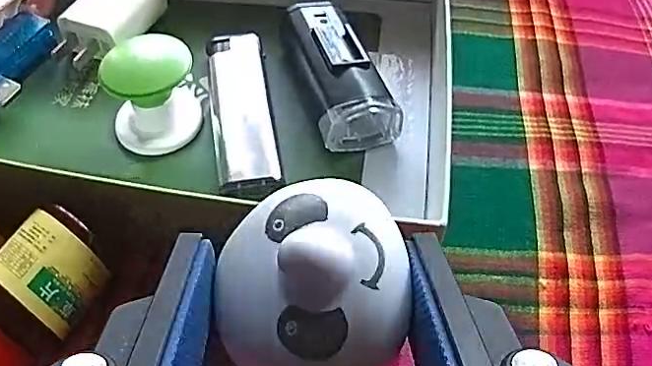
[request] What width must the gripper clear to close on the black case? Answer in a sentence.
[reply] It measures about 2.4cm.
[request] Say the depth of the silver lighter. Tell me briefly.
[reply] 21.6cm, roughly.
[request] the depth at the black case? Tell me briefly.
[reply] Approximately 21.4cm.
